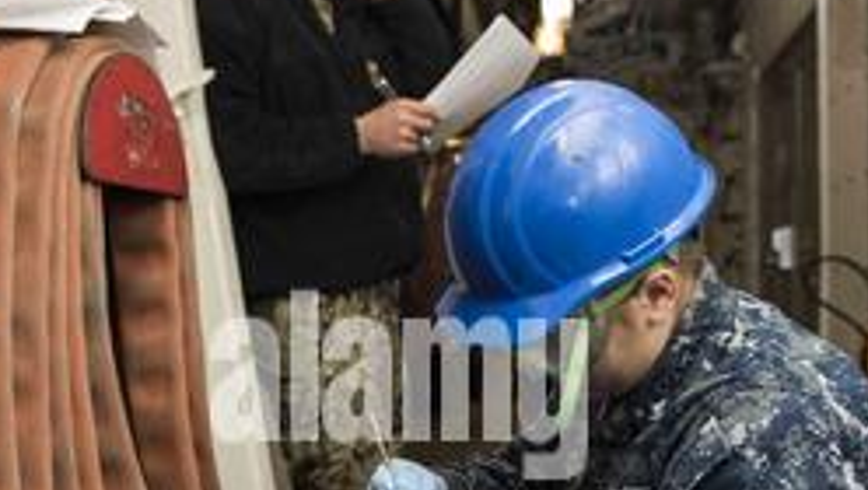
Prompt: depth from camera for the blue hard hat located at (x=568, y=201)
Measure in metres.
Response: About 1.54 meters

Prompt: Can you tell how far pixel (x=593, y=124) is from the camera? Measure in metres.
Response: About 1.57 meters

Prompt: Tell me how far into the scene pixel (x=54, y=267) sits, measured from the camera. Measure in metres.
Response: About 1.47 meters

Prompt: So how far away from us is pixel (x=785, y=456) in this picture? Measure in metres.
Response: About 1.48 meters

